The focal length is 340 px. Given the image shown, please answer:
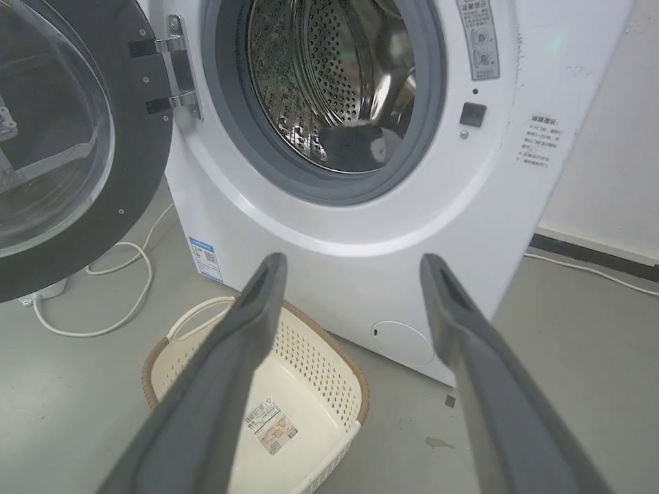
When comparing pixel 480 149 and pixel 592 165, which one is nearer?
pixel 480 149

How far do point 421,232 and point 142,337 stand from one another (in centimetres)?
60.6

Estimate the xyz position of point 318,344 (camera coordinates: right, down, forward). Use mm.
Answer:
(-19, 156, 544)

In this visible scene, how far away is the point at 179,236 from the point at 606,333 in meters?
1.09

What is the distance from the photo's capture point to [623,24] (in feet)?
0.76

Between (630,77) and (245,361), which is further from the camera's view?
(630,77)

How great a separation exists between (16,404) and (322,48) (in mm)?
880

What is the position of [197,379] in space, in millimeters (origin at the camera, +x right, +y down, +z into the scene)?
(-27, 27, 69)

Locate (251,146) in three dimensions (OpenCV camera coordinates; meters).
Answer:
(-0.121, -0.156, 0.524)

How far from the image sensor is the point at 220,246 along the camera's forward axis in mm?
689

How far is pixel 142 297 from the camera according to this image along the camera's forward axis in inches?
30.96

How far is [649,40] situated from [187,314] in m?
0.97

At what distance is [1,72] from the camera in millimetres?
330

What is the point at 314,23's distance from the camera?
631 mm

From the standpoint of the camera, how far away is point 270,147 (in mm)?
553

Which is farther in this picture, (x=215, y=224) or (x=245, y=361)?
(x=215, y=224)

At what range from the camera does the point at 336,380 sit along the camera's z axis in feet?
1.76

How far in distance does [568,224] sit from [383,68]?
616 mm

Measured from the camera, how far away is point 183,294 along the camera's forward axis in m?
0.79

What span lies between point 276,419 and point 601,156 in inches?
34.62

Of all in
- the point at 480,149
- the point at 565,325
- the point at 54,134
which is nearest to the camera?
the point at 480,149

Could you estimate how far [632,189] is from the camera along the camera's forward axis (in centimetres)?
72.8

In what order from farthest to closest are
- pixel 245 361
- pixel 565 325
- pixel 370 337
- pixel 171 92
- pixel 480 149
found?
1. pixel 565 325
2. pixel 370 337
3. pixel 171 92
4. pixel 480 149
5. pixel 245 361
